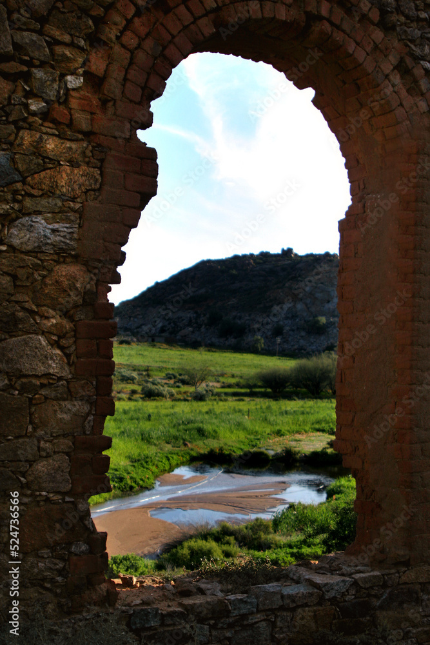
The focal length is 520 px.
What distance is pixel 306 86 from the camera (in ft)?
17.1

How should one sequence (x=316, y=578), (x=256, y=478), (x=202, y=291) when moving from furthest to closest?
(x=202, y=291), (x=256, y=478), (x=316, y=578)

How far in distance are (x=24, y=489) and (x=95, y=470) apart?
458 mm

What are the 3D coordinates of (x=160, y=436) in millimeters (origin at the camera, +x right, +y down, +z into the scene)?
(-1810, 3781, 17266)

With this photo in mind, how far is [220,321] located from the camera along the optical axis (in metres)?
65.6

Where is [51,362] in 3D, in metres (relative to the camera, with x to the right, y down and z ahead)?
(-1.10, 0.27, 3.52)

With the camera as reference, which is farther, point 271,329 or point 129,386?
point 271,329

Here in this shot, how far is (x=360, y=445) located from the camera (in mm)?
4895

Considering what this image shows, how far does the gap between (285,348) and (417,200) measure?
56.7 metres

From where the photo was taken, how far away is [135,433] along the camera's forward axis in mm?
16953

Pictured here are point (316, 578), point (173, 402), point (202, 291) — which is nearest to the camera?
point (316, 578)

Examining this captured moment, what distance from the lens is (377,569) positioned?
4566mm

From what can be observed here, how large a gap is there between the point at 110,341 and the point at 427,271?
9.71 feet

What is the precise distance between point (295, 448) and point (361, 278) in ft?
46.1

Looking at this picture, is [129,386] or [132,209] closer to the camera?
[132,209]

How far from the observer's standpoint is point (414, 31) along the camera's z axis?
4848 mm

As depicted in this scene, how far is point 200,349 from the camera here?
5384 cm

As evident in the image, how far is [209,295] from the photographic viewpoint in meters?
74.9

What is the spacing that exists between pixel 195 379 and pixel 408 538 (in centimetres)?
3011

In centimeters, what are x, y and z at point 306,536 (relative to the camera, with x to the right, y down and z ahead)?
(162, 377, 923)

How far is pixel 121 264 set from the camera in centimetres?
377

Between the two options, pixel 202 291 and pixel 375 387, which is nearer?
pixel 375 387

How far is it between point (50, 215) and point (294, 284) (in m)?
66.6
